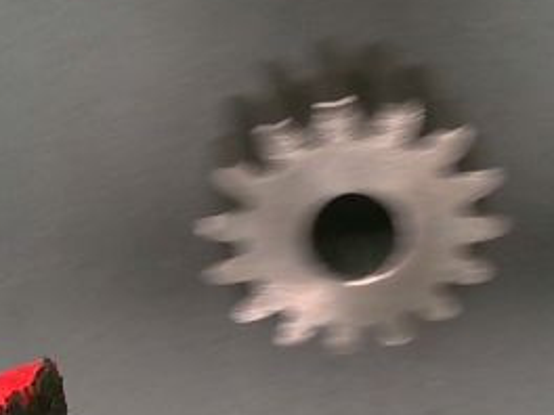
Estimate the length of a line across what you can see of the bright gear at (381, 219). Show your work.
True span ≈ 3.6 cm
Opposite edges: (220, 242), (476, 207)
Span in pixels = √((476 − 220)² + (242 − 207)²) = 258 px
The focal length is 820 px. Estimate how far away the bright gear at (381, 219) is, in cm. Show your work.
Depth = focal length × true span / span in pixels = 820 × 3.6 / 258 = 11.4 cm
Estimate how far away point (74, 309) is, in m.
0.14
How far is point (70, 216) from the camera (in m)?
0.14
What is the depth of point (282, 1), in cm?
12.0
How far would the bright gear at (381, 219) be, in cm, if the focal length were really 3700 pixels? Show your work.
Depth = focal length × true span / span in pixels = 3700 × 3.6 / 258 = 51.6 cm
